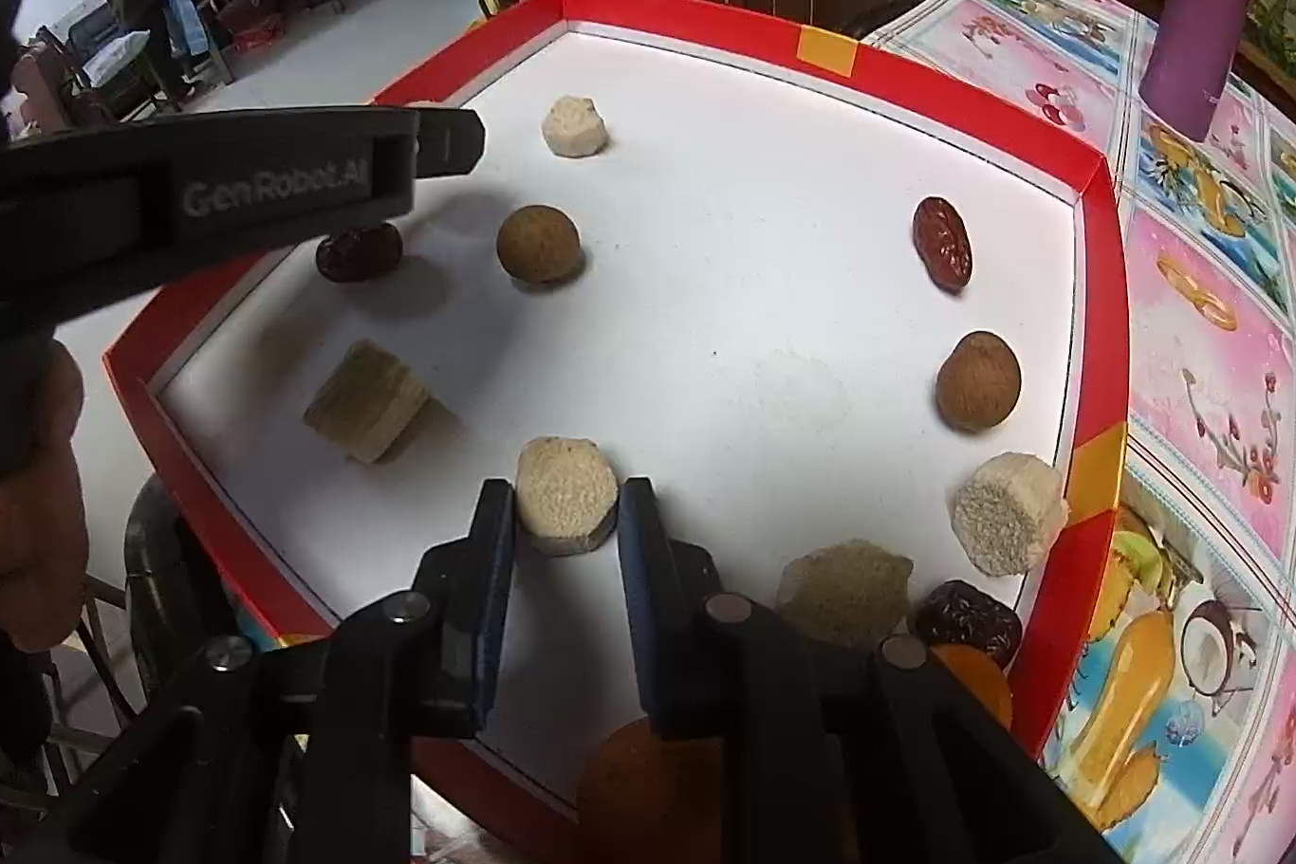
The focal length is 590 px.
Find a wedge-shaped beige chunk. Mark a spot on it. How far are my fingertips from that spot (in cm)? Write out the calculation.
Where the fingertips would meet: at (566, 513), depth ≈ 12.9 cm
Wedge-shaped beige chunk: at (370, 403), depth ≈ 13.3 cm
Forward = object depth − fingertip depth = 13.3 − 12.9 = 0.4 cm
Right of the fingertips ≈ -4.6 cm
Down from the fingertips ≈ -2.4 cm
Straight-line distance = √(forward² + right² + down²) = √(0.4² + (-4.6)² + (-2.4)²) = 5.2 cm
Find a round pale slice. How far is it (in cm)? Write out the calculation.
Location: (566, 505)
Opposite edges: (566, 437), (566, 555)
Size in pixels = 555 − 437 = 118 px
Actual size ≈ 2.6 cm
Depth = focal length × actual size / size in pixels = 590 × 2.6 / 118 = 13.0 cm
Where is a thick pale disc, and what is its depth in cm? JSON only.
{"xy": [1008, 515], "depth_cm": 9.5}
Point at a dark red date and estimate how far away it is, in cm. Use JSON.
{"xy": [944, 245], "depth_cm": 14.4}
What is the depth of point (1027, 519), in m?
0.091
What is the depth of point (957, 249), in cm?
14.1
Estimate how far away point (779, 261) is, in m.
0.162
